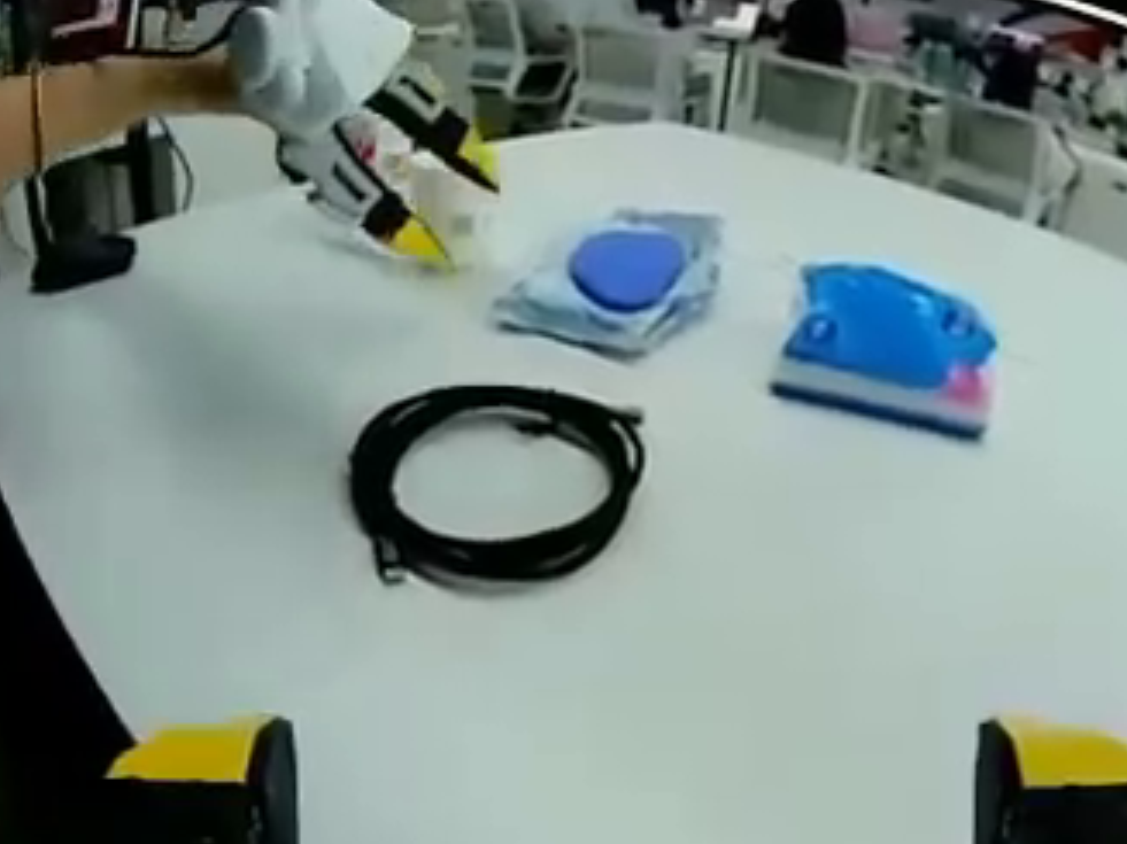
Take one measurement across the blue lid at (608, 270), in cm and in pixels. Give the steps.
True size ≈ 8.4 cm
Opposite edges: (570, 270), (680, 270)
Size in pixels = 680 - 570 = 110 px
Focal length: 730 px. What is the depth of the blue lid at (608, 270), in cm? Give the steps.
Depth = focal length × true size / size in pixels = 730 × 8.4 / 110 = 55.7 cm
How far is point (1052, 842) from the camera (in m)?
0.065
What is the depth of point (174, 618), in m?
0.230
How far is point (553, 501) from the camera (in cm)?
31.8
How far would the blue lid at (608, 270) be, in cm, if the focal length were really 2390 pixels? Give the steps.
Depth = focal length × true size / size in pixels = 2390 × 8.4 / 110 = 182.5 cm
